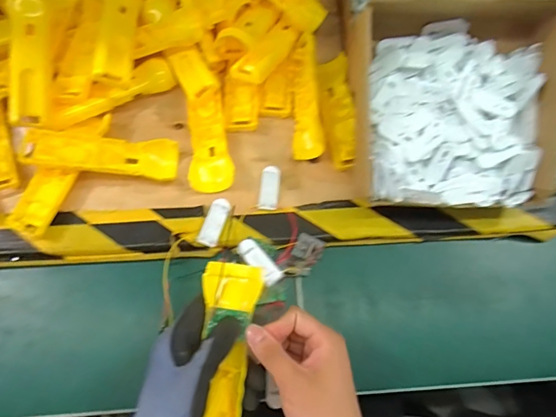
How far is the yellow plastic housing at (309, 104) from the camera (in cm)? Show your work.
Endpoints: (309, 32), (308, 160)
Physical size ≈ 16.1 cm
Size in the image = sqrt((309 - 308)^2 + (160 - 32)^2) = 128 px
Focal length ≈ 390 px
Distance = focal length * physical size / size in the image = 390 * 16.1 / 128 = 49.1 cm
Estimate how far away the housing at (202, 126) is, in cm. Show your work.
Endpoints: (188, 46), (215, 193)
Physical size ≈ 18.2 cm
Size in the image = sqrt((215 - 188)^2 + (193 - 46)^2) = 149 px
Distance = focal length * physical size / size in the image = 390 * 18.2 / 149 = 47.6 cm
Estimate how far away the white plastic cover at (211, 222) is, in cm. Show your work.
Endpoints: (224, 198), (204, 245)
Physical size ≈ 5.9 cm
Size in the image = sqrt((224 - 204)^2 + (245 - 198)^2) = 51 px
Distance = focal length * physical size / size in the image = 390 * 5.9 / 51 = 45.1 cm
